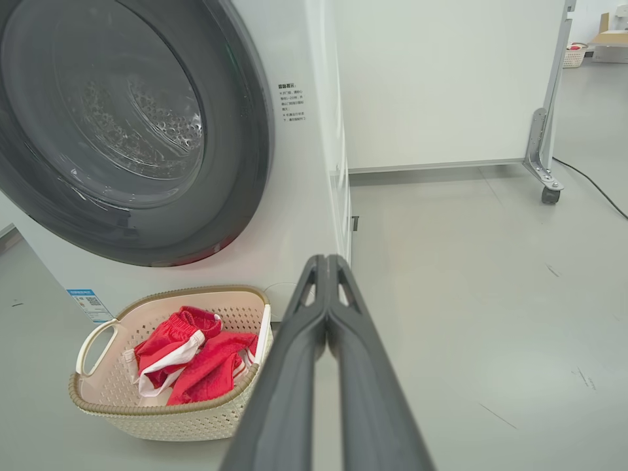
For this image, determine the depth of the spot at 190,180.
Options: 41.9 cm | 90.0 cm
41.9 cm
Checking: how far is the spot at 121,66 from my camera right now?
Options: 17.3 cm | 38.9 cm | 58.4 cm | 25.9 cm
38.9 cm
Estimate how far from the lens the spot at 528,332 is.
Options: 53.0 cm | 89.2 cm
53.0 cm
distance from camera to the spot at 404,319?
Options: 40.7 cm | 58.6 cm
58.6 cm
